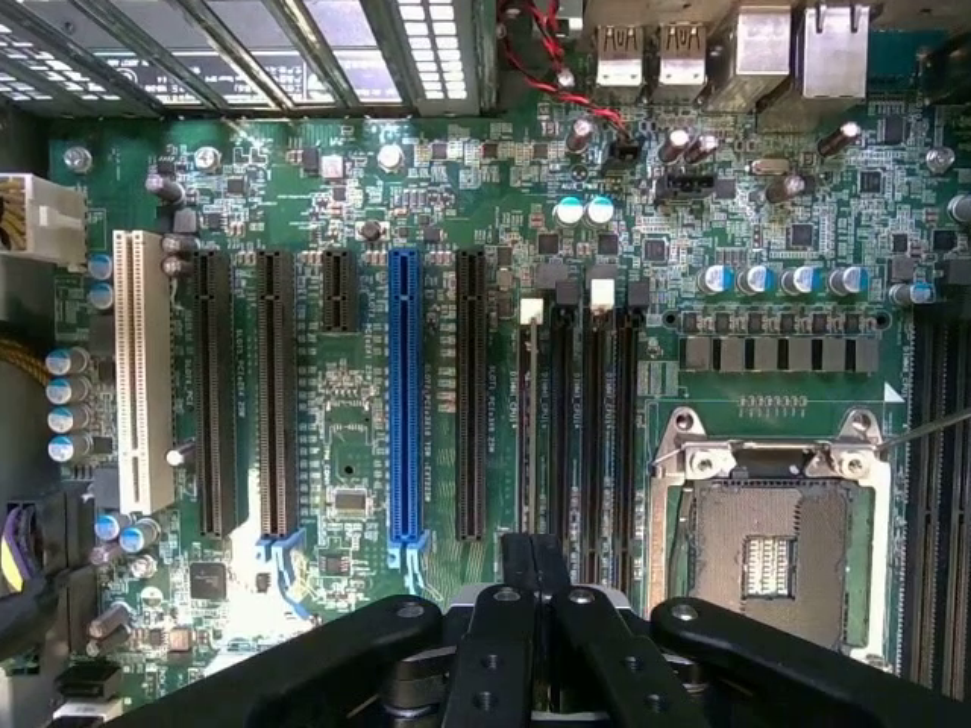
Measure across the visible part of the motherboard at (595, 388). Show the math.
Real size ≈ 26.4 cm
Edges: (86, 412), (911, 374)
Apparent size = √((911 - 86)² + (412 - 374)²) = 826 px
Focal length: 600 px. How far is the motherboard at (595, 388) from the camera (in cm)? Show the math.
Depth = focal length × real size / apparent size = 600 × 26.4 / 826 = 19.2 cm
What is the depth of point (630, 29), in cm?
16.7
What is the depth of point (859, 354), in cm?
18.2
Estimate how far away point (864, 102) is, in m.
0.182
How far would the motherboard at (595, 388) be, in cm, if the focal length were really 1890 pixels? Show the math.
Depth = focal length × real size / apparent size = 1890 × 26.4 / 826 = 60.4 cm
